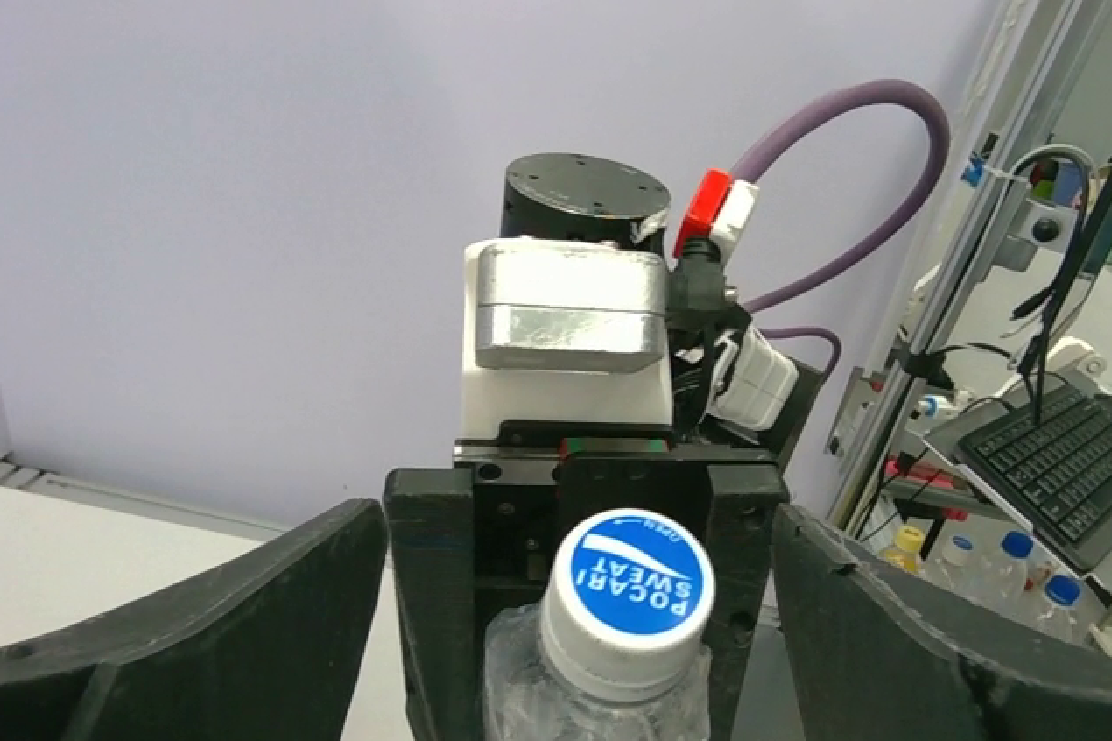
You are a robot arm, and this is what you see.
> Which side of the blue label seen at x=634, y=561 is the inner side, facing the blue cap seen at x=1056, y=594, in the image, right or left?
Right
> If the arm carries something sideways from the bottle cap seen at x=907, y=538 to the blue label seen at x=634, y=561, which direction does it move across the picture, right or left?
Left
> Suppose the blue label seen at x=634, y=561 were placed in the bottle cap seen at x=907, y=538's spot. Would it appear larger in the camera image than it does now?
No
> If they were exactly equal in size, which would fill more of the frame: the blue label seen at x=634, y=561 or the bottle cap seen at x=907, y=538?
The blue label
